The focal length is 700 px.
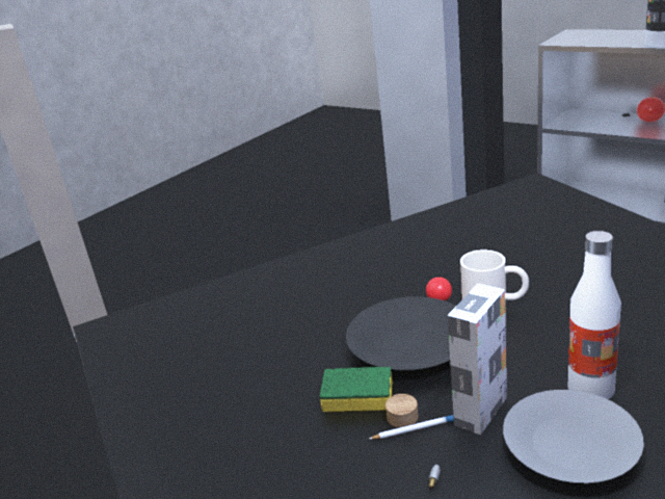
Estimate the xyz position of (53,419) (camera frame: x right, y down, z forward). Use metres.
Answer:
(-0.984, 0.599, 2.467)

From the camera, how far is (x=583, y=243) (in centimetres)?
130.5

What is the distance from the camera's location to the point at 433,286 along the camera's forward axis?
1.17 m

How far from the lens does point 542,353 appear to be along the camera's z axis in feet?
3.38

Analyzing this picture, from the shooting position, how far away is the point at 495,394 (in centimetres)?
91.6

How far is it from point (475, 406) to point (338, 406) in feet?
0.64

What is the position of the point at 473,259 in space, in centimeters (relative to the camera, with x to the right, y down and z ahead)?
(23.2, 1.6, 115.4)

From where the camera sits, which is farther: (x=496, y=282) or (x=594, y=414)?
(x=496, y=282)

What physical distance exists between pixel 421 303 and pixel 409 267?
0.16m

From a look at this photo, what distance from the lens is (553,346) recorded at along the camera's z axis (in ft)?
3.42

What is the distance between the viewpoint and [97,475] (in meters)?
2.19

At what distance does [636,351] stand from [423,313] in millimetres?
324

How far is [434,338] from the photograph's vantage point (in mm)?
1093

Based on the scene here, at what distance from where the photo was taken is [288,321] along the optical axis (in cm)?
119.7

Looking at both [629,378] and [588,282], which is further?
[629,378]

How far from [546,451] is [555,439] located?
0.084 feet

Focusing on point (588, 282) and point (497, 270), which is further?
point (497, 270)
